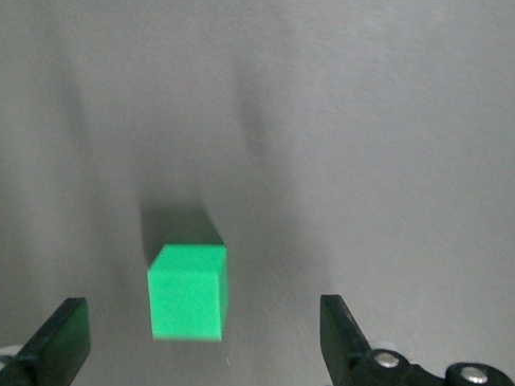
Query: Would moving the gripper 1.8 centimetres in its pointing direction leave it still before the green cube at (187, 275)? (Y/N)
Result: Y.
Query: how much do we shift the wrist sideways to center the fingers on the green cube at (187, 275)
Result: Left: 0.4 inches.
